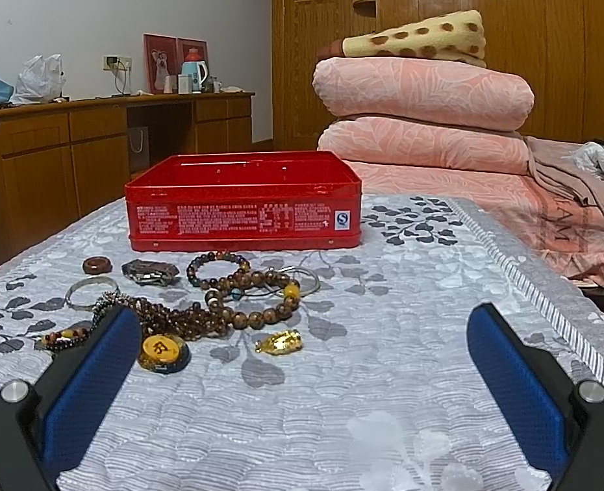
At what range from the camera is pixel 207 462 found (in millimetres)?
159

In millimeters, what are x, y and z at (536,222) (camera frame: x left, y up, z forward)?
(-536, 39, 804)

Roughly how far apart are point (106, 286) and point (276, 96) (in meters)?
4.14

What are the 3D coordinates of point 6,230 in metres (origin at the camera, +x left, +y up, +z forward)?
(1.239, 0.021, 1.344)

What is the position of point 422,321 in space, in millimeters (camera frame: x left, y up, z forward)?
(-86, -56, 276)

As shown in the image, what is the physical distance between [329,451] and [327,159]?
1.574ft

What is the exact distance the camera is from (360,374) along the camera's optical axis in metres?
0.22

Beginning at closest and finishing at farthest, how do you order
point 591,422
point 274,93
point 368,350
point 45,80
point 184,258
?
point 591,422 < point 368,350 < point 184,258 < point 45,80 < point 274,93

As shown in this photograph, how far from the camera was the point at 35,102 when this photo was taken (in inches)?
55.35

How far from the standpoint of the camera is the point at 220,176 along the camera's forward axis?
59.2 centimetres

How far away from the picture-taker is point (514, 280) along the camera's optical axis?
1.057ft

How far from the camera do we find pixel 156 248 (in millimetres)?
394

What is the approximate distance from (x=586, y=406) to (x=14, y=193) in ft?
5.82

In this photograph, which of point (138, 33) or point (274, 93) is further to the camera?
point (274, 93)

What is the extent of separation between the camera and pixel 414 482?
0.15m

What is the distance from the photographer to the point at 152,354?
0.746 ft

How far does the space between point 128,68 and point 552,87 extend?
3310 mm

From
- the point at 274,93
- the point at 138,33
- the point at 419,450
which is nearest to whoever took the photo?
the point at 419,450

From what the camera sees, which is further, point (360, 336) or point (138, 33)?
point (138, 33)

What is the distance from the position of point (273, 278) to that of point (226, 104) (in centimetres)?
259.9

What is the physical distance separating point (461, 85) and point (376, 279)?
0.85m

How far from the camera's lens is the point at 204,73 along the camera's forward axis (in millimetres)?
2441

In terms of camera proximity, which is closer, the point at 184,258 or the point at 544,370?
the point at 544,370
